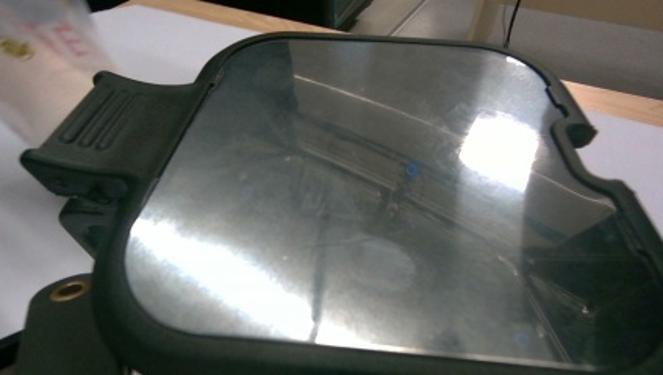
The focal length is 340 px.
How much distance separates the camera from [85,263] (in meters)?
0.21

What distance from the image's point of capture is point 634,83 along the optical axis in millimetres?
1298

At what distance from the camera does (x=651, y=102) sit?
1.045ft

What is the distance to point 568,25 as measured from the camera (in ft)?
5.35

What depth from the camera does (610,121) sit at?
272mm

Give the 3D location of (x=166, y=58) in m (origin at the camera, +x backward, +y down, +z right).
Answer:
(-0.376, -0.143, -0.183)

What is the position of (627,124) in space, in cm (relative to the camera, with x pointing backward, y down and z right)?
(-26.9, -5.0, 23.7)

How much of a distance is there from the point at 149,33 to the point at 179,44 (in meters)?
0.06

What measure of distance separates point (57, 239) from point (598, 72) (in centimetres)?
177.2

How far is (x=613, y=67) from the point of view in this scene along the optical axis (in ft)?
4.52

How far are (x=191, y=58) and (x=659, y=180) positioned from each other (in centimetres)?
42.6

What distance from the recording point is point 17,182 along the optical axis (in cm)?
26.0

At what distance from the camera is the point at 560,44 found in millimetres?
1521

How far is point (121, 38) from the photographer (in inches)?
16.59

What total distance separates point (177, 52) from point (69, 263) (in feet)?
0.88

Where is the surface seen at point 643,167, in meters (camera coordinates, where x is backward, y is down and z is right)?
(-0.238, -0.013, 0.221)
